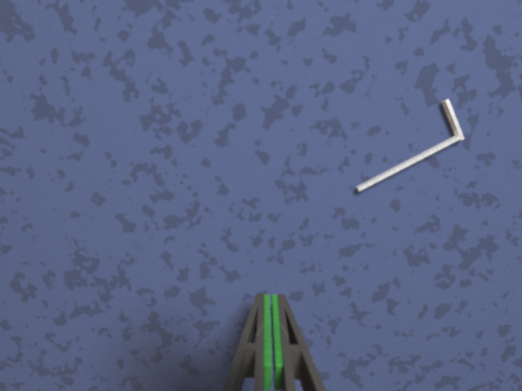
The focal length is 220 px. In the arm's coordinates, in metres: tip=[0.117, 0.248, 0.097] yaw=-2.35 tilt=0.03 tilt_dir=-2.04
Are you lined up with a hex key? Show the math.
Hex key: at (424, 154)
Spot straight below the gripper: (268, 282)
Error right in the picture ~ 0.072 m
Error up in the picture ~ 0.068 m
Picture right, in the arm's axes = (cos(yaw), sin(yaw)) = (cos(-2.35), sin(-2.35)) = (-0.703, -0.711)
Picture up, in the arm's axes = (-sin(yaw), cos(yaw)) = (0.711, -0.703)
Move = error right * picture right + error up * picture up = 0.072 * (-0.703, -0.711) + 0.068 * (0.711, -0.703) = (-0.002, -0.099) m
Target = tip + move = (0.117, 0.248) + (-0.002, -0.099) = (0.115, 0.149) m
Length of the move = sqrt((-0.002)**2 + (-0.099)**2) = 0.099 m
Lined up (within 0.02 m)? 0.099 >= 0.02, so no
